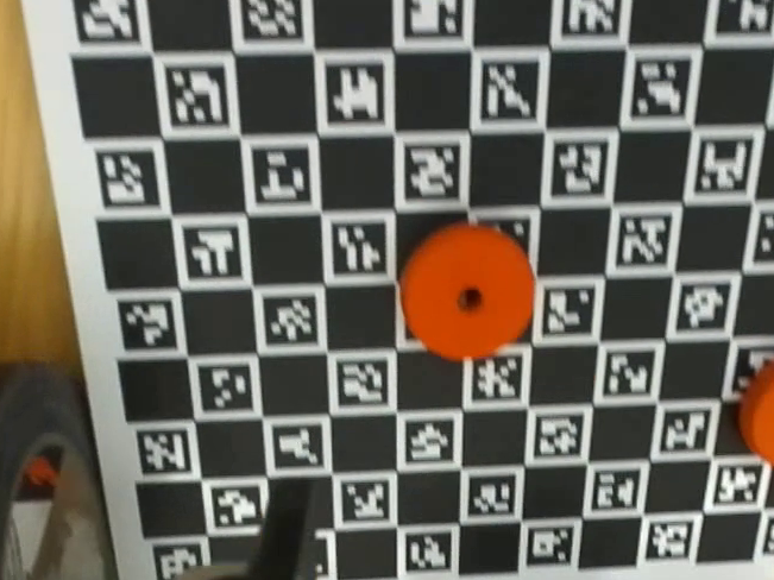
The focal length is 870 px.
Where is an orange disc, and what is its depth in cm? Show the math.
Position in the image: (465, 279)
Opposite edges: (467, 224), (467, 358)
Size in the image = 358 - 224 = 134 px
Physical size ~ 3.7 cm
Distance = focal length * physical size / size in the image = 870 * 3.7 / 134 = 24.0 cm
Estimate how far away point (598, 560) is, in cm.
28.9
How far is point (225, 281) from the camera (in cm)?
24.0
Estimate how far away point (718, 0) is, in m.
0.219
